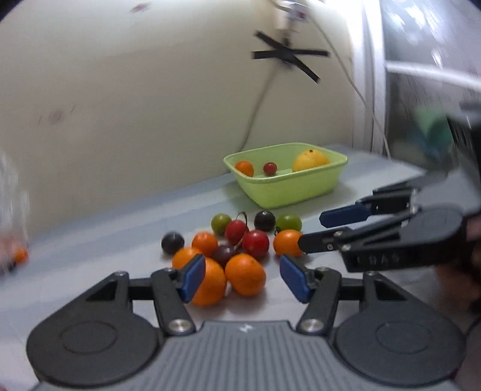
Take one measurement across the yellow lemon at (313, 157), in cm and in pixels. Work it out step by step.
Real size ≈ 5.3 cm
Endpoints: (293, 162), (326, 155)
Size in pixels = √((326 - 293)² + (162 - 155)²) = 34 px
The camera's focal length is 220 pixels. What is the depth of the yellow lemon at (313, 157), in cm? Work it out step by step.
Depth = focal length × real size / size in pixels = 220 × 5.3 / 34 = 34.3 cm
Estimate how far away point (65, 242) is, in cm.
29.3
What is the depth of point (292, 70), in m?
0.440
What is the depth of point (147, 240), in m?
0.279
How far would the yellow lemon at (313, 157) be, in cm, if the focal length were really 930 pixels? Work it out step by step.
Depth = focal length × real size / size in pixels = 930 × 5.3 / 34 = 145.0 cm
